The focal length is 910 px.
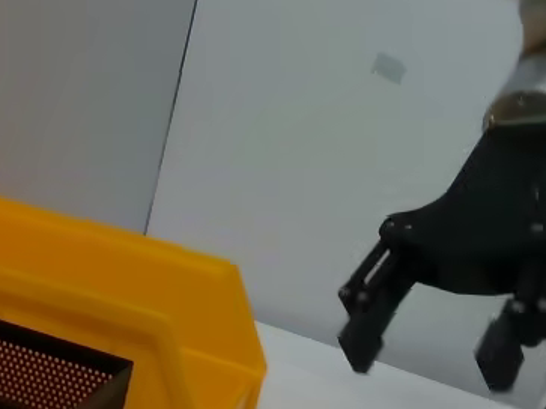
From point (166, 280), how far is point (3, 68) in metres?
0.187

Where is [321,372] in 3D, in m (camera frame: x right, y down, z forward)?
(0.041, 0.141, 0.785)

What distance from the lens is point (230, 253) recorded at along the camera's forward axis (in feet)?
2.978

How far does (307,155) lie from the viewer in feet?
2.881

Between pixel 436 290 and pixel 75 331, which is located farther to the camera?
pixel 436 290

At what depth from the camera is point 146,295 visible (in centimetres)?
58.2

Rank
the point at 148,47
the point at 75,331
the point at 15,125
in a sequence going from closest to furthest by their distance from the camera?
the point at 75,331 < the point at 15,125 < the point at 148,47

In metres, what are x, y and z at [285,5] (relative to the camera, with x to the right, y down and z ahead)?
(0.011, -0.190, 0.864)

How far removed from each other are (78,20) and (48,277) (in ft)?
0.697

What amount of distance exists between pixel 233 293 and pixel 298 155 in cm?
32.8

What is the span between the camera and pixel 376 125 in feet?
2.821

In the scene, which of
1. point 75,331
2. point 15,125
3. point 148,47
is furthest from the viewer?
point 148,47

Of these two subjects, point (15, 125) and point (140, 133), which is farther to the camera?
point (140, 133)

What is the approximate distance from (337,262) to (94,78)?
29.8 centimetres

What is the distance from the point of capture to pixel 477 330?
86.4 cm

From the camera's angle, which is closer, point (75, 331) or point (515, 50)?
point (75, 331)

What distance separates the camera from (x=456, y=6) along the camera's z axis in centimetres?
83.1

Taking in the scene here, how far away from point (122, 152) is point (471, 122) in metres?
0.320

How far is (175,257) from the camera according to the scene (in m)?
0.577

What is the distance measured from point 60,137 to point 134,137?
0.130 m

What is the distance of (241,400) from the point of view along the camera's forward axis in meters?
0.542

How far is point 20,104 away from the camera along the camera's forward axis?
65.0cm

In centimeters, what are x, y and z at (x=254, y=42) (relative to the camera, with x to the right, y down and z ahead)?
(-1.7, -15.6, 87.6)
